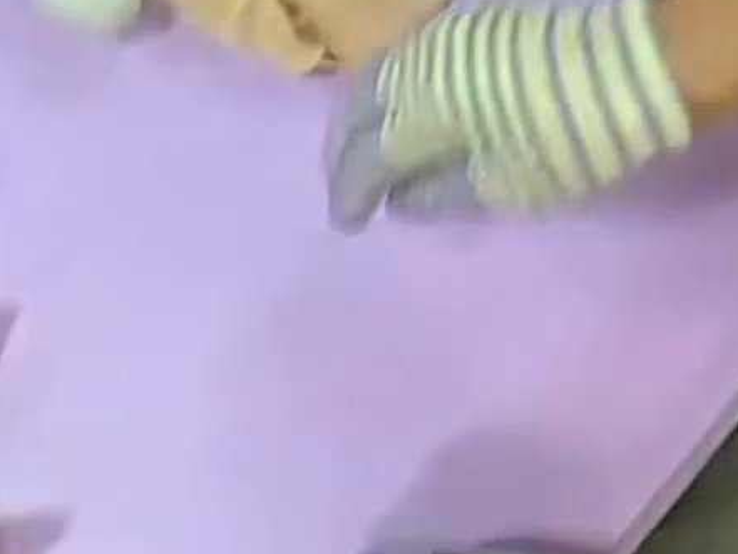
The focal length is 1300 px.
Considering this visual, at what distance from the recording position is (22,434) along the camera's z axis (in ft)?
1.871

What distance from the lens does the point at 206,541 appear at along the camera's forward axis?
0.576 metres

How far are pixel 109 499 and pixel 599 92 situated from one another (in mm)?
279

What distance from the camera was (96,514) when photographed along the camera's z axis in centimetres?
57.1

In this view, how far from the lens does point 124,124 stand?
611mm

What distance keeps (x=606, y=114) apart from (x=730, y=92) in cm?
4.1

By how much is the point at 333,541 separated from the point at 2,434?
0.151m

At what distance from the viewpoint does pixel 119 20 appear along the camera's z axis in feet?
1.945

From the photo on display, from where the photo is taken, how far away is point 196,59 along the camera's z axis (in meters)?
0.620

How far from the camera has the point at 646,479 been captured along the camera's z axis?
57.2 centimetres

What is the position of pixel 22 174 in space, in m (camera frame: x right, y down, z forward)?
(-0.161, -0.047, 0.596)

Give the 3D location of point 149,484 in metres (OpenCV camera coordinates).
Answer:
(-0.096, 0.089, 0.576)

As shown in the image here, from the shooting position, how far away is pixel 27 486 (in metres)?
0.567

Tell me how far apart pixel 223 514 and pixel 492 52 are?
0.805 feet

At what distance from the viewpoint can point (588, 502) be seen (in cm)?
57.2

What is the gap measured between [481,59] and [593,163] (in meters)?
0.052

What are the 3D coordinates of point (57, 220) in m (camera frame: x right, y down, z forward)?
(-0.143, -0.026, 0.594)
